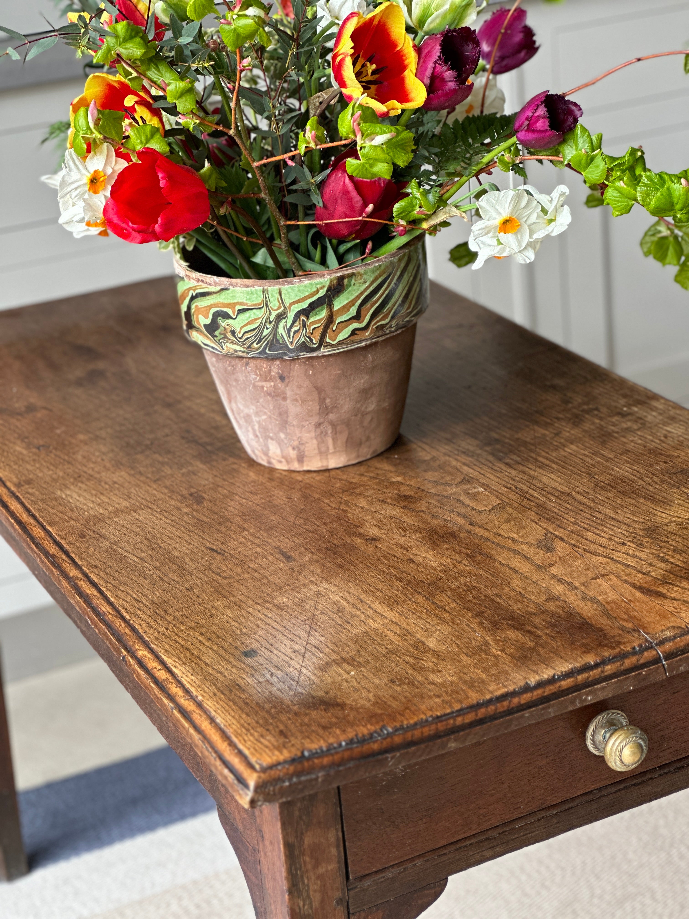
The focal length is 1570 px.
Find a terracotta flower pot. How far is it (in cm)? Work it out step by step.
Position in the image: (310, 356)
Edges: (209, 365), (412, 347)
Apparent size = √((412 − 209)² + (365 − 347)²) = 204 px
Actual size ≈ 15.2 cm
Depth = focal length × actual size ÷ apparent size = 1570 × 15.2 ÷ 204 = 117.0 cm
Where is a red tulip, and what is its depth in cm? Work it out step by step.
Position in the image: (155, 200)
Edges: (103, 210), (207, 189)
Apparent size = √((207 − 103)² + (210 − 189)²) = 106 px
Actual size ≈ 7.1 cm
Depth = focal length × actual size ÷ apparent size = 1570 × 7.1 ÷ 106 = 105.2 cm
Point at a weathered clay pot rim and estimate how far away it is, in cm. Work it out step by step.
Position in the image: (284, 280)
Edges: (176, 273), (422, 242)
Apparent size = √((422 − 176)² + (273 − 242)²) = 248 px
Actual size ≈ 18.2 cm
Depth = focal length × actual size ÷ apparent size = 1570 × 18.2 ÷ 248 = 115.2 cm
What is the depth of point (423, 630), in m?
1.030
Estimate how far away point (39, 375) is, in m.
1.484
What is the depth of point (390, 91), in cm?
104.5
